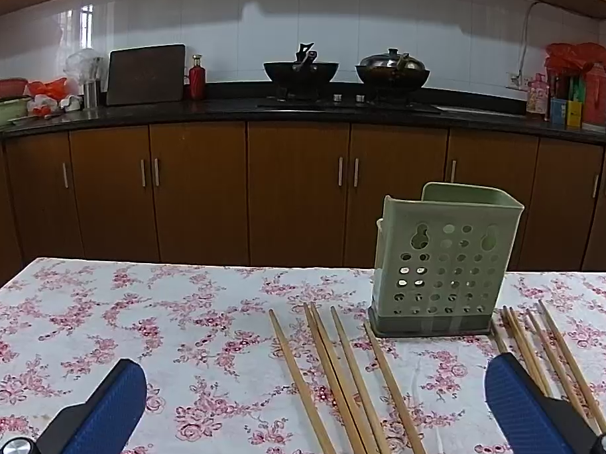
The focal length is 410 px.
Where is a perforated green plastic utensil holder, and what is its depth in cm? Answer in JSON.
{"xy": [444, 247], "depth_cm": 36.1}
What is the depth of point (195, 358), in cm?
35.3
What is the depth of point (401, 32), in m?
1.830
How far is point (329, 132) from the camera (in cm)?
146.5
